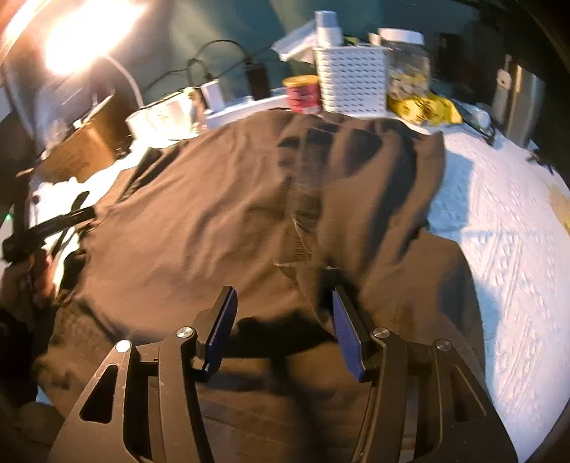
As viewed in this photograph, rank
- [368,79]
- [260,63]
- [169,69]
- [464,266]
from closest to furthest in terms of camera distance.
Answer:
[464,266] < [368,79] < [260,63] < [169,69]

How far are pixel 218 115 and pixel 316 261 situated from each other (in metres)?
0.32

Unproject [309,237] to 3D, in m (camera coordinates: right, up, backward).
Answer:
(0.020, -0.004, -0.161)

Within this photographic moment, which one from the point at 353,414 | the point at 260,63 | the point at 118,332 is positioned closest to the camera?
the point at 353,414

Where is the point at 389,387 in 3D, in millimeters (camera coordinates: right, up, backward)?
(31, -45, -47)

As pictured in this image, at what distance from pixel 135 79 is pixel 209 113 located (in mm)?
235

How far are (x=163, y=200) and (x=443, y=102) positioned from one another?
0.41 metres

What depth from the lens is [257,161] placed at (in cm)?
24.1

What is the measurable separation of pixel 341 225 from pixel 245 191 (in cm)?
10.1

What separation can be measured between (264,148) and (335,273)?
0.18 m

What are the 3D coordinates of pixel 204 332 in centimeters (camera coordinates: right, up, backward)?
(-3.1, -3.9, -7.7)

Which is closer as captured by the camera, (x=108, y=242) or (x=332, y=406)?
(x=332, y=406)

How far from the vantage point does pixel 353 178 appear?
18.6 cm

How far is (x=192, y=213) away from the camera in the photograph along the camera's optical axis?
0.691ft

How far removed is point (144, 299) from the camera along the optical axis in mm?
158

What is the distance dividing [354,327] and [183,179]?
0.855ft

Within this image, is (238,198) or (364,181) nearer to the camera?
(364,181)

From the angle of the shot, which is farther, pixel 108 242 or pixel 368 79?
pixel 368 79

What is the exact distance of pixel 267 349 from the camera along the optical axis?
0.391 feet

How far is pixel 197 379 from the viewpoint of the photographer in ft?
0.20

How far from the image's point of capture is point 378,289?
4.78 inches

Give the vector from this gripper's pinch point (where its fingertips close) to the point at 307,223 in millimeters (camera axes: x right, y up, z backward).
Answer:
(19, 44, -40)

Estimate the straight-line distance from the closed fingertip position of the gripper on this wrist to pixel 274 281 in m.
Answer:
0.02

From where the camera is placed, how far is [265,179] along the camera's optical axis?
0.21 metres

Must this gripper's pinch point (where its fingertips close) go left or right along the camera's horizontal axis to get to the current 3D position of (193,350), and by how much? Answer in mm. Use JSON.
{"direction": "left", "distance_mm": 35}

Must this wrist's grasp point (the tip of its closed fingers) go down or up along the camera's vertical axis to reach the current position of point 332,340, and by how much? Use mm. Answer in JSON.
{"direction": "down", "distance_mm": 28}

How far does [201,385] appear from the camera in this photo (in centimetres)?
11.3
